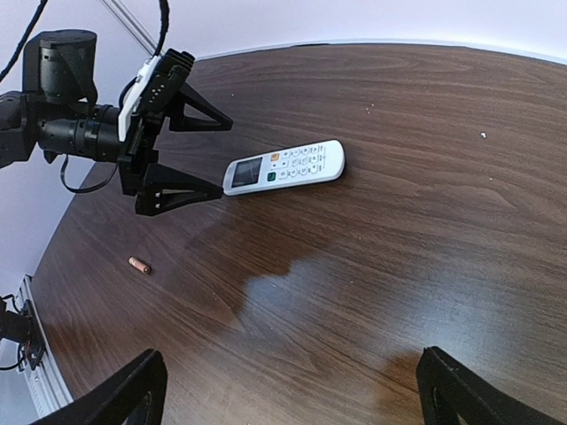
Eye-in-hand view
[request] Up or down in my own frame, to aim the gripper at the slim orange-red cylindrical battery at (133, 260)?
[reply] You'd move down.
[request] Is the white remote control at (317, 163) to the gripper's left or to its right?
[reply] Pretty sure it's right.
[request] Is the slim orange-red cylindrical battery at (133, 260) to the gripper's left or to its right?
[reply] Pretty sure it's left.
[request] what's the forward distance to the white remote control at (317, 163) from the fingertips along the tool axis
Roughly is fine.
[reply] Roughly 231 millimetres ahead of the tips.
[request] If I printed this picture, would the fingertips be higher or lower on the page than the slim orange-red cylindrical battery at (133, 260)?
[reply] In the picture, the fingertips appear lower than the slim orange-red cylindrical battery at (133, 260).
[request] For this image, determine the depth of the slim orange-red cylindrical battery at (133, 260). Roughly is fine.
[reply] Estimated at 376 millimetres.
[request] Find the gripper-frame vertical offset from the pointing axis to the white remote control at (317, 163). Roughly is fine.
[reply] Just 10 millimetres up.
